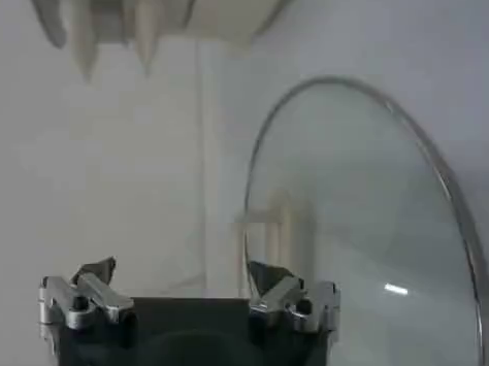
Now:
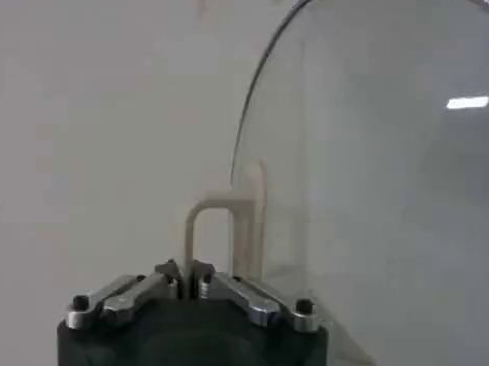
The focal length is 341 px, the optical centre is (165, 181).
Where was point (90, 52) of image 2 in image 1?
[9, 89]
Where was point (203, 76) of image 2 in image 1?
[110, 116]
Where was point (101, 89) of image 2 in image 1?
[18, 122]
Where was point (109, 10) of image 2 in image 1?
[28, 55]
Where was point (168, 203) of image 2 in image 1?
[78, 225]
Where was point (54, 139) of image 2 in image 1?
out of view
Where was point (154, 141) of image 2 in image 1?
[66, 170]
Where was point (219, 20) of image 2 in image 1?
[124, 70]
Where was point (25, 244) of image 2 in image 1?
out of view
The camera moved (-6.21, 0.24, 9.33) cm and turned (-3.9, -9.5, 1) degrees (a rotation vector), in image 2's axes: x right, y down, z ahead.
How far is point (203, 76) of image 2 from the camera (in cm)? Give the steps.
In image 1: (110, 116)
Lens distortion: small
Corrected for the turn = (110, 116) rotated by (3.9, 9.5, -1) degrees = (165, 93)
Disparity in x = 165 - 203 = -38 px
Pixels from centre = 165 - 165 = 0 px
Depth = (focal length * move right - pixels from centre * move ahead) / disparity = (341 * (-6.21) - 0 * 9.33) / (-38) = (-2117.61 - 0) / (-38) = -2117.61 / (-38) = 55.7 cm
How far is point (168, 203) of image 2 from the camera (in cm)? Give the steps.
In image 1: (78, 225)
Lens distortion: small
Corrected for the turn = (78, 225) rotated by (3.9, 9.5, -1) degrees = (137, 202)
Disparity in x = 137 - 168 = -31 px
Pixels from centre = 137 - 165 = -28 px
Depth = (focal length * move right - pixels from centre * move ahead) / disparity = (341 * (-6.21) - (-28) * 9.33) / (-31) = (-2117.61 - (-261.24)) / (-31) = -1856.37 / (-31) = 59.9 cm
